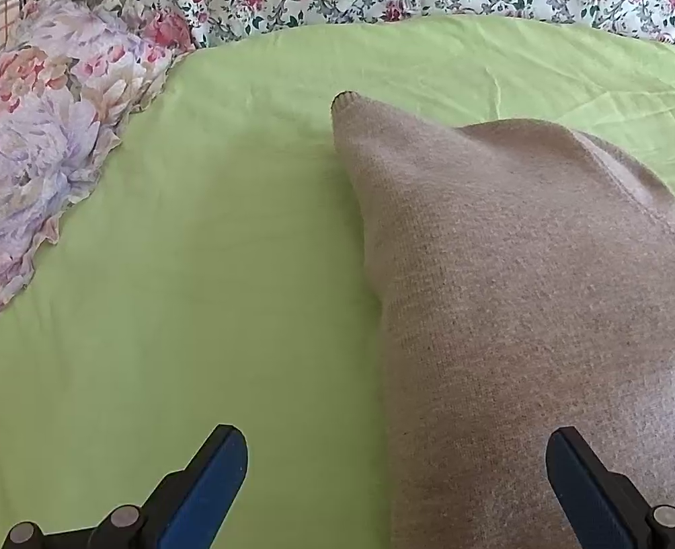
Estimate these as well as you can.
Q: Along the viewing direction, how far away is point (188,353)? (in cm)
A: Roughly 23.7 cm
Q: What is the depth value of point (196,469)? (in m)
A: Roughly 0.086 m
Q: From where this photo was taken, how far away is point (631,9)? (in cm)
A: Roughly 35.7 cm
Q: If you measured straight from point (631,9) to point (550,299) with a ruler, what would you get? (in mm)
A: Roughly 508 mm
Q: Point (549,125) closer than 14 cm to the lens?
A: No
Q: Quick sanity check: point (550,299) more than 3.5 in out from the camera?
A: Yes
